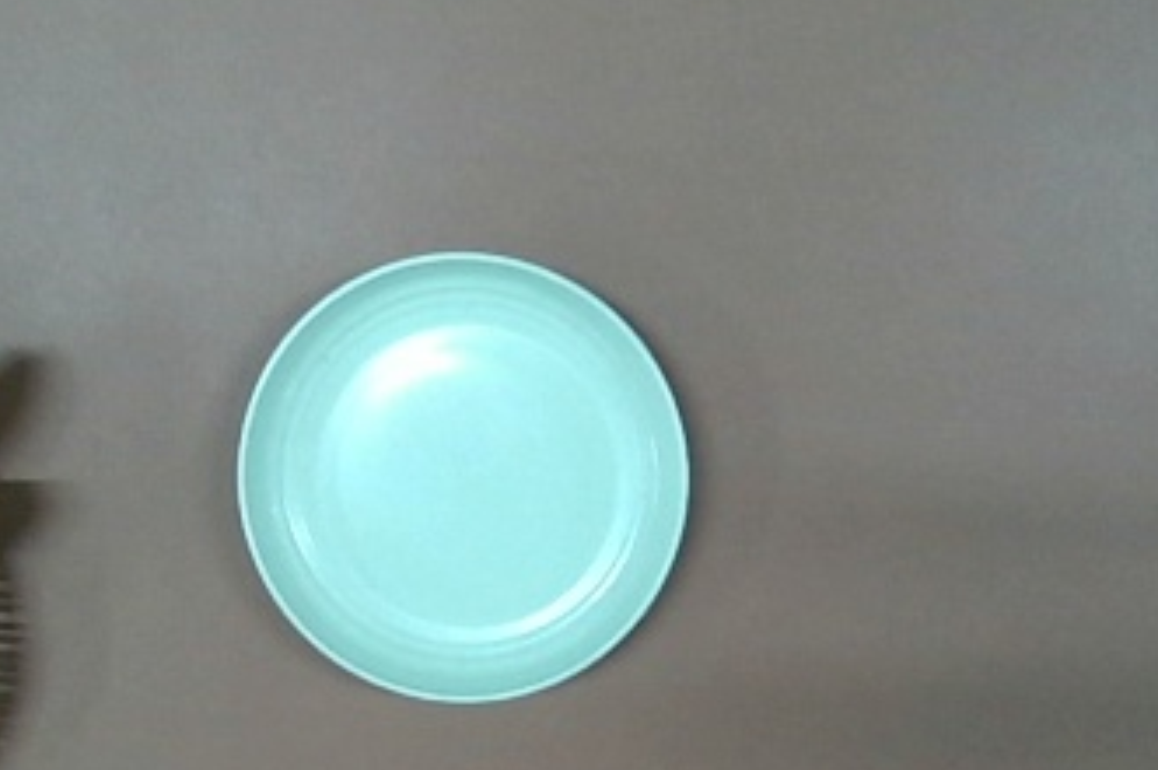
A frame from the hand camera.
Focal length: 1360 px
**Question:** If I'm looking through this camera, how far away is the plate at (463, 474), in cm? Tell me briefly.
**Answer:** Relative to the camera, the plate at (463, 474) sits at a depth of 61.8 centimetres.

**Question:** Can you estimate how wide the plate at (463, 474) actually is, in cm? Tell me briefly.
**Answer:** Side to side, the width of the plate at (463, 474) is about 20.0 centimetres.

